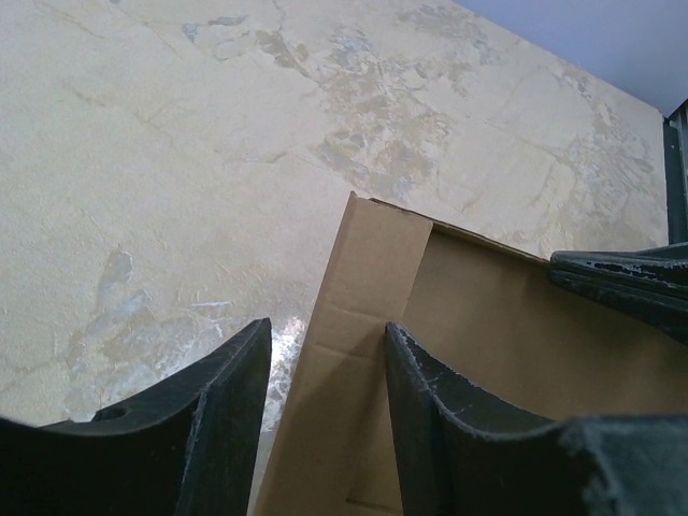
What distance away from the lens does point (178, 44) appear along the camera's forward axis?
0.34 m

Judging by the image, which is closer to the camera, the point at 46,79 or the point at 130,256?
the point at 130,256

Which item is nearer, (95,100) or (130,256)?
(130,256)

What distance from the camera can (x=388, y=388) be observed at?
13.2cm

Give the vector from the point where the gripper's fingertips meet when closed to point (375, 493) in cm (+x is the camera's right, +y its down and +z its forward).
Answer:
(1.8, 6.4, 1.1)

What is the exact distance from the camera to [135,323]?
0.676 feet

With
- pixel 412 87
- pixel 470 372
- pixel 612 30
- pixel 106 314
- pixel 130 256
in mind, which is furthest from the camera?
pixel 612 30

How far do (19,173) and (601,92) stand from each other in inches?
22.98

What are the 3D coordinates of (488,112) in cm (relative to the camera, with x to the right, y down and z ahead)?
(13.5, -14.6, 40.8)

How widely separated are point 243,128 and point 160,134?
5.7cm

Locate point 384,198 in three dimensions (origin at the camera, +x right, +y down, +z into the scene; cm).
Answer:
(2.4, -4.5, 30.1)

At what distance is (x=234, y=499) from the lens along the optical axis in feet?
0.32

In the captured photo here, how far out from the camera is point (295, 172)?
0.960 ft

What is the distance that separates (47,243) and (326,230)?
0.502 feet

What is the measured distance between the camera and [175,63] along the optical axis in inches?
12.79

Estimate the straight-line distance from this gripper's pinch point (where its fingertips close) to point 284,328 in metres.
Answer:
0.08

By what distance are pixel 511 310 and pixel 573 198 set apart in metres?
0.23

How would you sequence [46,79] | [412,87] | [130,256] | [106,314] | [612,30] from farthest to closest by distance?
1. [612,30]
2. [412,87]
3. [46,79]
4. [130,256]
5. [106,314]

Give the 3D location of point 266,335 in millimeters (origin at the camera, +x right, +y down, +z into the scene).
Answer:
(-27, 24, 134)

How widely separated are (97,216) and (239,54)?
19.9 cm

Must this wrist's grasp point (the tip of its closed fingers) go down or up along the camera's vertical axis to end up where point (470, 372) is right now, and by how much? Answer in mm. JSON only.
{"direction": "down", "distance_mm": 24}

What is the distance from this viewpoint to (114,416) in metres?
0.07

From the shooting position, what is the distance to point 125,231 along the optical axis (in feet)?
0.76

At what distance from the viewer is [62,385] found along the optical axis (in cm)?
18.2

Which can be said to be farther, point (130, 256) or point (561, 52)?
point (561, 52)

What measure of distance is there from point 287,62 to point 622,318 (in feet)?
1.05

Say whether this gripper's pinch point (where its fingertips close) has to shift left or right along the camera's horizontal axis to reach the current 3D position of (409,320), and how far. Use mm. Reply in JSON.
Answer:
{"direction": "right", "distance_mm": 33}
